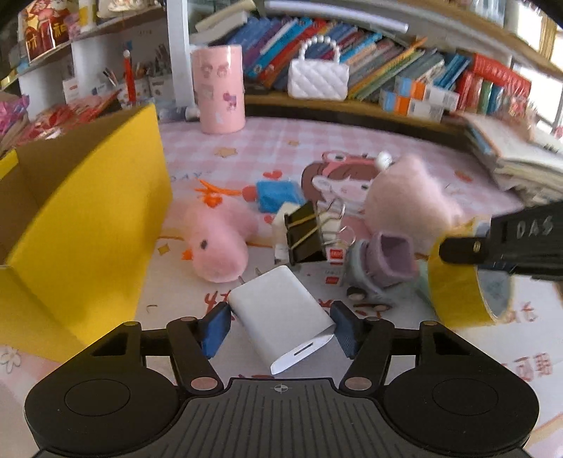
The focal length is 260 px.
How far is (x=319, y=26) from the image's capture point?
42.0 cm

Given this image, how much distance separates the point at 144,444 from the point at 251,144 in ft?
1.361

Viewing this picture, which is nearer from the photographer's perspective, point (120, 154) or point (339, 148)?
point (120, 154)

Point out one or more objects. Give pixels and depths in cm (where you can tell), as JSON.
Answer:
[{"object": "pink chick plush", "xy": [218, 243], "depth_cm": 18.7}, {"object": "black binder clip", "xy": [303, 233], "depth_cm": 18.5}, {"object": "blue block", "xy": [278, 196]}, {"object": "pink cylinder holder", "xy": [220, 88], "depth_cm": 37.6}, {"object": "white quilted purse", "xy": [318, 76], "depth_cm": 44.9}, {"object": "small purple shoe", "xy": [391, 259], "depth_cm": 16.8}]

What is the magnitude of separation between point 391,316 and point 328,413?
0.158 metres

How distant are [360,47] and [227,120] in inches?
13.27

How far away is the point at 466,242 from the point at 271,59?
1.832 ft

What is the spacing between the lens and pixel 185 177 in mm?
328

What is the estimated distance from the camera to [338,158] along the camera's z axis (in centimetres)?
37.4

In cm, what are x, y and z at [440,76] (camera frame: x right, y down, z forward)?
(36.8, -38.7, 43.7)

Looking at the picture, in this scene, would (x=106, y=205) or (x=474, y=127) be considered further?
(x=474, y=127)

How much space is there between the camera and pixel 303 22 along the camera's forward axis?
416 mm

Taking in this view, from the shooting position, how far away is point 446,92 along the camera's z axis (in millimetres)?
419

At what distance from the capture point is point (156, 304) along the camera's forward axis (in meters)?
0.190

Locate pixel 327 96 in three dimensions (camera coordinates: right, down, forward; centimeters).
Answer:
(9.2, -30.5, 47.8)

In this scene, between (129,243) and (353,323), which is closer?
(353,323)

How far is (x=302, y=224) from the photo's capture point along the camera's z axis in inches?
7.42

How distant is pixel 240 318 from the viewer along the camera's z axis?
132mm
